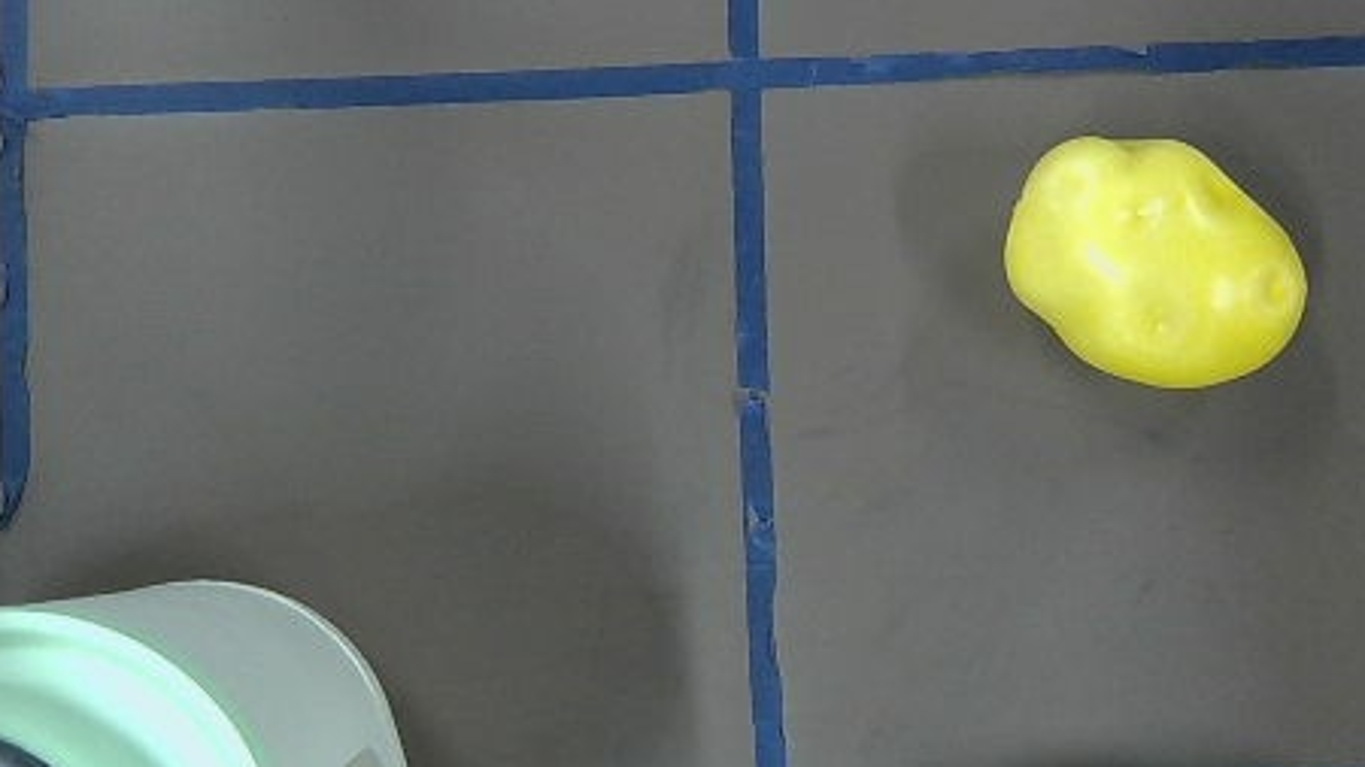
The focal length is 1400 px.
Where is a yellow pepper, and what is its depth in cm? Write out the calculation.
Position in the image: (1163, 274)
Edge pixels: (1044, 156), (1256, 369)
Size in pixels = √((1256 − 1044)² + (369 − 156)²) = 301 px
True size ≈ 9.1 cm
Depth = focal length × true size ÷ size in pixels = 1400 × 9.1 ÷ 301 = 42.3 cm
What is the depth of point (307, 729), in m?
0.351
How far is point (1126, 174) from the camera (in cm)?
41.7
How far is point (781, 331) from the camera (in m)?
0.463
